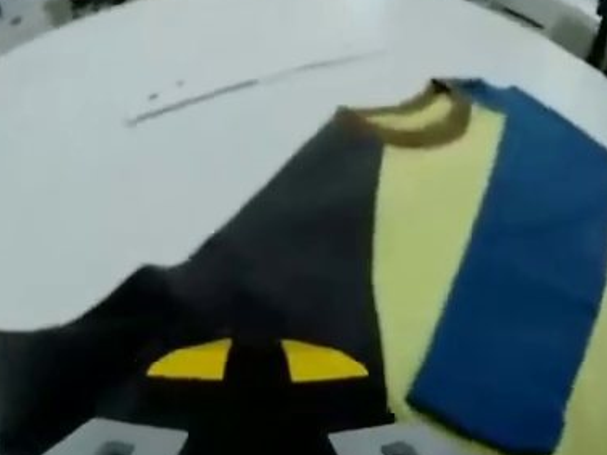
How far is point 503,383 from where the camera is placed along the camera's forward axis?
0.126 m

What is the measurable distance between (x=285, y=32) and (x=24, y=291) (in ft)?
1.316

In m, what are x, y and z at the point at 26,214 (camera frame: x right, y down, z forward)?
(-0.202, -0.005, 0.192)

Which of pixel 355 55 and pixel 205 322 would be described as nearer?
pixel 205 322

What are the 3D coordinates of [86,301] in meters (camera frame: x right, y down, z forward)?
(-0.115, 0.043, 0.155)

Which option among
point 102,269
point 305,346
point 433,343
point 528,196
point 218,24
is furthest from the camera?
point 218,24

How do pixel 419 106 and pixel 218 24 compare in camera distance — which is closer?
pixel 419 106

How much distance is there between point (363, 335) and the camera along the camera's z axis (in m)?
0.144

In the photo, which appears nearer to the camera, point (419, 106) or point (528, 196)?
point (528, 196)

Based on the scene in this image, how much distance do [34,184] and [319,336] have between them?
9.70 inches

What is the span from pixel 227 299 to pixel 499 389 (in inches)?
5.34

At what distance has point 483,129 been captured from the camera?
0.820 feet

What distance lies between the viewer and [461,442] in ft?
0.370

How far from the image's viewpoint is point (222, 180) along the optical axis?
0.701ft

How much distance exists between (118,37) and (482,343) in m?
0.592

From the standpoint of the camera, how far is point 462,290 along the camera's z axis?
159 millimetres

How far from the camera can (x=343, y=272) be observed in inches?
6.56

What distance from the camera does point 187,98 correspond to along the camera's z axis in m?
0.281

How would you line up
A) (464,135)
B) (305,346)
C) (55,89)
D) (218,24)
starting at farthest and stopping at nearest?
(218,24) > (55,89) > (464,135) > (305,346)

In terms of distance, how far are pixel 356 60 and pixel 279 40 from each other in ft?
0.339

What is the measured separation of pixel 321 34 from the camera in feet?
1.265

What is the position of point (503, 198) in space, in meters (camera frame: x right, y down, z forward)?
(0.133, -0.016, 0.199)

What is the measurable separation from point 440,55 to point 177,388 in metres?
0.424
